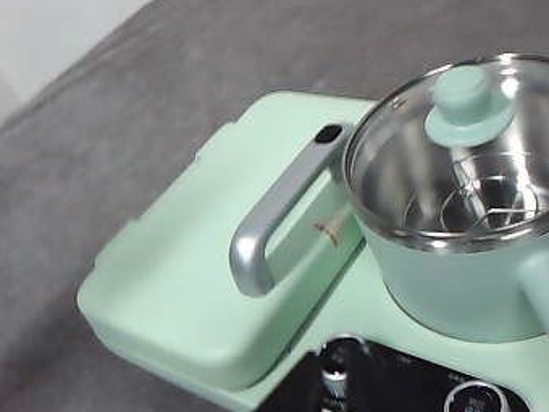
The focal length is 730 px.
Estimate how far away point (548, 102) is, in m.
0.428
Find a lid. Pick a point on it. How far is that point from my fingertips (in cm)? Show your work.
Where the fingertips would meet: pixel (336, 374), depth ≈ 12.3 cm
Lid: pixel (488, 149), depth ≈ 41.7 cm
Ahead = object depth - fingertip depth = 41.7 - 12.3 = 29.4 cm
Right of the fingertips ≈ 8.9 cm
Down from the fingertips ≈ -5.8 cm
Distance = √(ahead² + right² + down²) = √(29.4² + 8.9² + (-5.8)²) = 31.3 cm
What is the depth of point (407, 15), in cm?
83.9
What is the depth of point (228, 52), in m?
0.914
